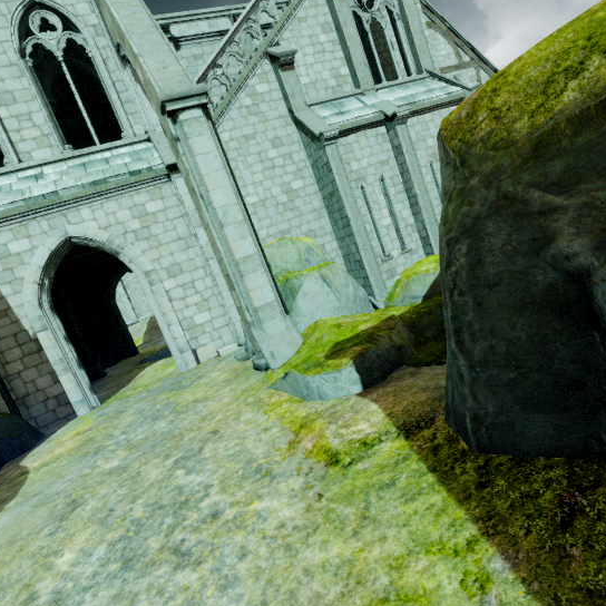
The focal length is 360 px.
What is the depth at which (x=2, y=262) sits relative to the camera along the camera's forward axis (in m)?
9.58

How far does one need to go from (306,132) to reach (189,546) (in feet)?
42.8

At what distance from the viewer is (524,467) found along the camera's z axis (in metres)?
2.66

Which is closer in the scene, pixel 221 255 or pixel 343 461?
pixel 343 461

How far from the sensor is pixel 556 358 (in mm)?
2552

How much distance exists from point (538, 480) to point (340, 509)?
1.50 metres

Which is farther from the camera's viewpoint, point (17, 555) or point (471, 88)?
point (471, 88)

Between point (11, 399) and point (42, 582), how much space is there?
319 inches

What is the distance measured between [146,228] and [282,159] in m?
5.77

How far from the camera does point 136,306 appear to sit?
44.1 meters

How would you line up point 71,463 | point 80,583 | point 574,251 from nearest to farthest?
point 574,251 < point 80,583 < point 71,463

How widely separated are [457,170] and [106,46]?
12.7 m

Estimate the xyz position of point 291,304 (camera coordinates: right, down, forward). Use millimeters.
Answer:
(-272, 41, 8486)

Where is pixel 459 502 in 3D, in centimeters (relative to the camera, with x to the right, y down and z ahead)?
(114, 145, 257)

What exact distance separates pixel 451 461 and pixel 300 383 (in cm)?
275

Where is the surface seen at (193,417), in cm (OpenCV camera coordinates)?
(-200, 209, 650)

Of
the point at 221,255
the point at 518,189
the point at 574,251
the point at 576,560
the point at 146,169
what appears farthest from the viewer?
the point at 146,169

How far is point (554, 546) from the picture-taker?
6.69 feet

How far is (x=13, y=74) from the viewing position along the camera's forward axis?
10.2m

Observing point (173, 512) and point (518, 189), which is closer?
point (518, 189)

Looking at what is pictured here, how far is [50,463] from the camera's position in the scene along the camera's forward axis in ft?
22.7

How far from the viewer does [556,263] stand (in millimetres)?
2409

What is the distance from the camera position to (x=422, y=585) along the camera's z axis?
210 cm
